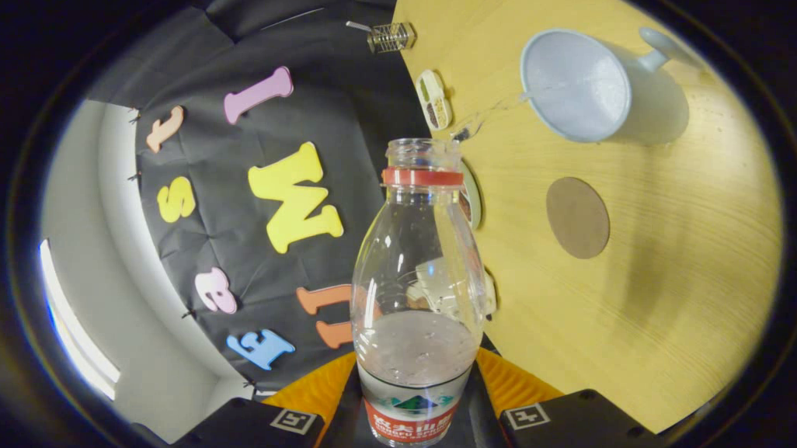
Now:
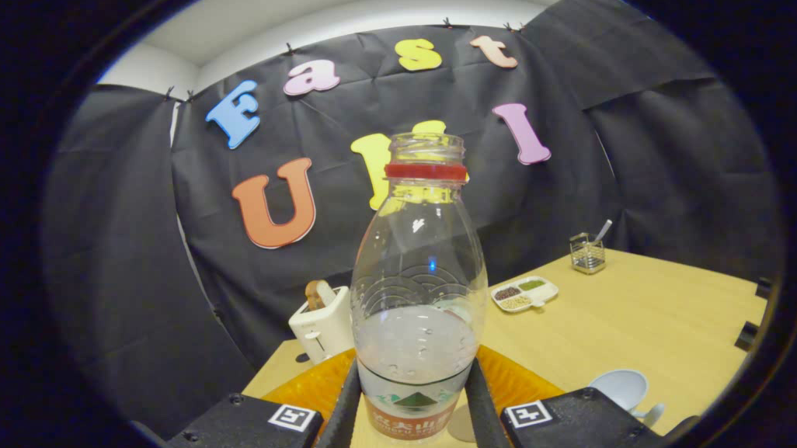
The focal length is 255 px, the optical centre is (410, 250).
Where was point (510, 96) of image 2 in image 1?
hidden
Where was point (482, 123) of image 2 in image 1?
hidden
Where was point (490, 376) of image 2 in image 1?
on the gripper
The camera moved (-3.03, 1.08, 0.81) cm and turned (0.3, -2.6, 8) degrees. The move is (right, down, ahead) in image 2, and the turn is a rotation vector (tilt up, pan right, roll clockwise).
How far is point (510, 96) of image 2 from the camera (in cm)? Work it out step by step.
In image 1: hidden, so can't triangulate
Estimated depth ≈ 67.1 cm
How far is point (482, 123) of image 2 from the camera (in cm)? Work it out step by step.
In image 1: hidden, so can't triangulate
Estimated depth ≈ 69.3 cm
